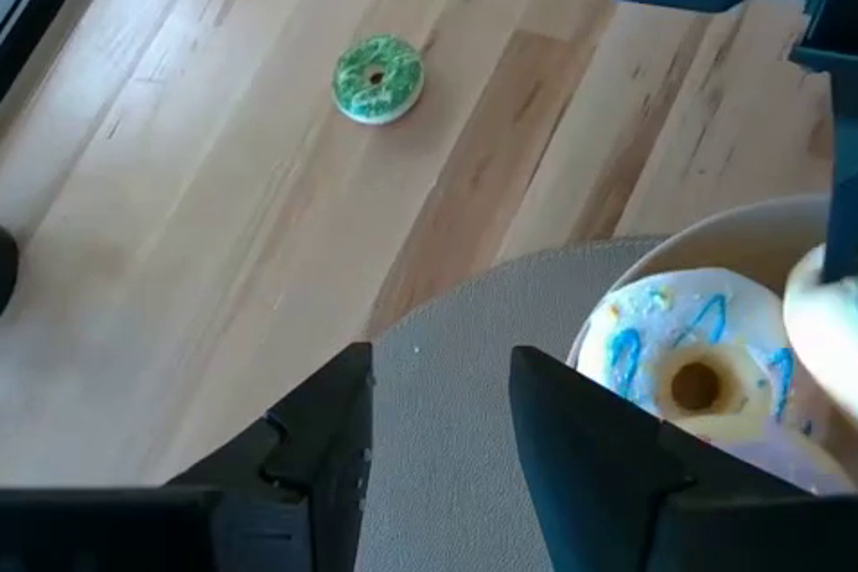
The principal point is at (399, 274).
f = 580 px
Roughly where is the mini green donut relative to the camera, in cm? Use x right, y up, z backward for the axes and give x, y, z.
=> (-1.1, 9.6, -29.6)
